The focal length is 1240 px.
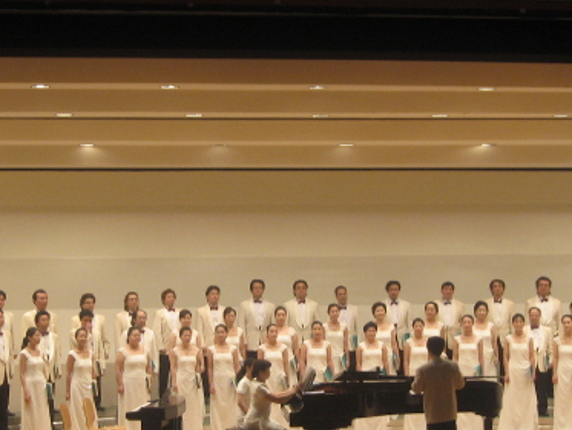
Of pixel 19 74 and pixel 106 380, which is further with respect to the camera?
pixel 106 380

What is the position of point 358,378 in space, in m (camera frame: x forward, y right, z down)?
(11.14, 0.65, 1.46)

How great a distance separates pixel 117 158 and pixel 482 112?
184 inches

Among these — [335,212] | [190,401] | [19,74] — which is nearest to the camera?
[19,74]

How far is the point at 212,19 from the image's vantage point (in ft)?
35.1

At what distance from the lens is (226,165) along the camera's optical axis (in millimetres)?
15297

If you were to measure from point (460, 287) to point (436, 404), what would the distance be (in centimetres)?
570

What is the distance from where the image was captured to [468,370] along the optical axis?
14189 millimetres

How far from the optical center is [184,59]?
1084cm

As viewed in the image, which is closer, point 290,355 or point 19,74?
point 19,74

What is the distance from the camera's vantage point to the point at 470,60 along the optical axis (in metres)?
10.9

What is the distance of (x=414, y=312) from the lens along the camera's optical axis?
1617 centimetres

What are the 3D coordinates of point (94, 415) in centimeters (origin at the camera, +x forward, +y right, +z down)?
(1189, -184, 192)

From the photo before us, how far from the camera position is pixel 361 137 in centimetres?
1416

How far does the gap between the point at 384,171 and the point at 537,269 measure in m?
2.43

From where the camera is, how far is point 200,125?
13877 mm

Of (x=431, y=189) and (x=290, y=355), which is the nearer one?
(x=290, y=355)

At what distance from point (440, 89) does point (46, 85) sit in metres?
3.81

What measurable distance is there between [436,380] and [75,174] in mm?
6783

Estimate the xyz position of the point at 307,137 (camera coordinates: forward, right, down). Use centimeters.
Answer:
(1410, 24, -88)

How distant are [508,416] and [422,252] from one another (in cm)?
289

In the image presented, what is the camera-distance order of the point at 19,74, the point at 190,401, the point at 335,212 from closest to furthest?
the point at 19,74, the point at 190,401, the point at 335,212

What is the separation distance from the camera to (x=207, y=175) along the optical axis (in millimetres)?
16123
